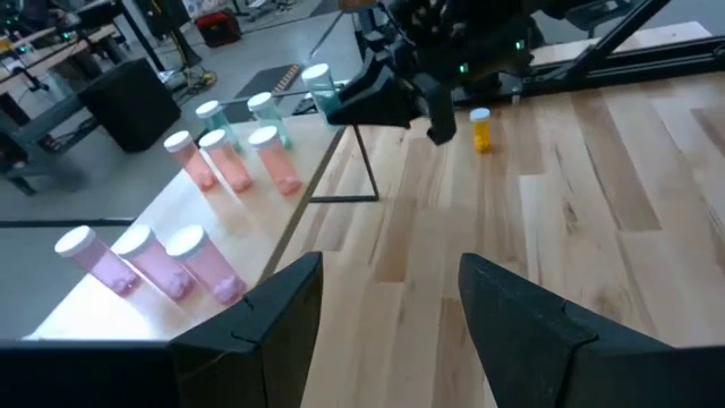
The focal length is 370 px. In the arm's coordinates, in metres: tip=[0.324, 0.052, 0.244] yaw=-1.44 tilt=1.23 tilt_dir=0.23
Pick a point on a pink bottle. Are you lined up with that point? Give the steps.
Pink bottle: pixel (79, 247)
Where the gripper would land if lowered vertically: below the picture
Offset right in the picture ≈ -0.244 m
Offset up in the picture ≈ 0.112 m
Picture right, in the arm's axes = (cos(yaw), sin(yaw)) = (cos(-1.44), sin(-1.44)) = (0.130, -0.991)
Picture up, in the arm's axes = (-sin(yaw), cos(yaw)) = (0.991, 0.130)
Move = offset right · picture right + offset up · picture up = -0.244 · (0.130, -0.991) + 0.112 · (0.991, 0.130) = (0.079, 0.256) m
New position = tip + move = (0.324, 0.052) + (0.079, 0.256) = (0.403, 0.308) m
Length of the move = √(0.079² + 0.256²) = 0.268 m
Lined up (within 0.02 m)? 0.268 ≥ 0.02, so no
